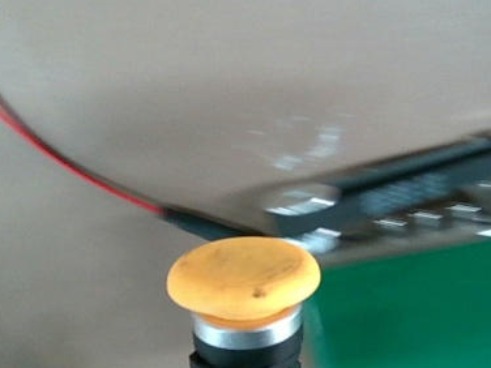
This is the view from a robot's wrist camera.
1. I need the width of the yellow button at (240, 279). Answer in mm. A rough figure will do. Tell me briefly.
39 millimetres wide.
2. Tell me how far into the scene the yellow button at (240, 279) sits, measured from the camera. Answer in mm. A rough figure will do. Tell me briefly.
Looks like 125 millimetres.
